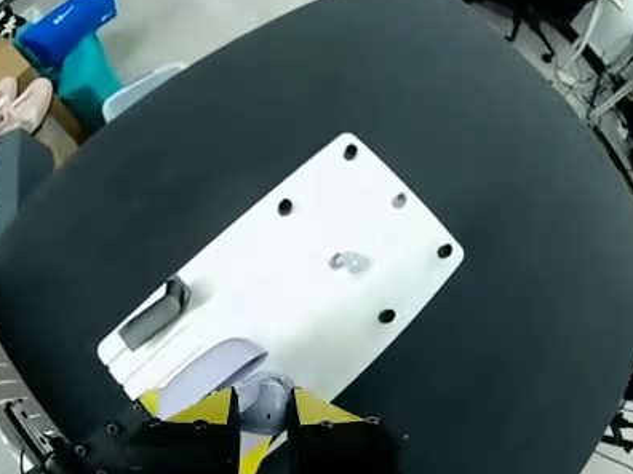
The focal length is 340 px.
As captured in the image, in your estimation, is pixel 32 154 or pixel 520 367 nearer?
pixel 520 367

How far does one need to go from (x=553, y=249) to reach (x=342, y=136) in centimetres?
27.4

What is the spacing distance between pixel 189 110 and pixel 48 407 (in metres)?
0.324

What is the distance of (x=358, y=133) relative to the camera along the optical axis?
0.317m

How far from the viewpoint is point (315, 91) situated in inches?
12.77

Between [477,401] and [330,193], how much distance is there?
239 millimetres

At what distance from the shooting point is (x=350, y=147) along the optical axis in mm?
291

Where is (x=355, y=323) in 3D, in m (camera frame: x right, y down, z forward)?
(0.032, 0.068, 0.261)

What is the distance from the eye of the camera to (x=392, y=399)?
25.8cm

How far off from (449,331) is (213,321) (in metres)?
0.205

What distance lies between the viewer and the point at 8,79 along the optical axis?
504 mm

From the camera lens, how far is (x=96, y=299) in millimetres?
243

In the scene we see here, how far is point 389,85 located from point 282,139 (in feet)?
0.466

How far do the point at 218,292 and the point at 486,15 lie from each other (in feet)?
7.621

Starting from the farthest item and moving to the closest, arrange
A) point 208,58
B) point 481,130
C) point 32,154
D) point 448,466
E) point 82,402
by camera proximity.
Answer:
point 32,154
point 481,130
point 208,58
point 448,466
point 82,402

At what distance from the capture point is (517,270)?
0.307 m

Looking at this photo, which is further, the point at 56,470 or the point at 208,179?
the point at 208,179

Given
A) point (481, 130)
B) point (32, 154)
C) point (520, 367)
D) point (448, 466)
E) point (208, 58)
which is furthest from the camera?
point (32, 154)

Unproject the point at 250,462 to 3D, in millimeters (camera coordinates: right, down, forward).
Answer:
(-22, 85, 105)

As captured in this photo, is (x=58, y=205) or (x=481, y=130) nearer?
(x=58, y=205)

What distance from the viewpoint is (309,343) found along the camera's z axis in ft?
0.827

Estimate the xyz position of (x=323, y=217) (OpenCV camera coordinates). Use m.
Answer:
(0.006, -0.016, 0.280)

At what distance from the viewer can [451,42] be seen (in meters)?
0.384
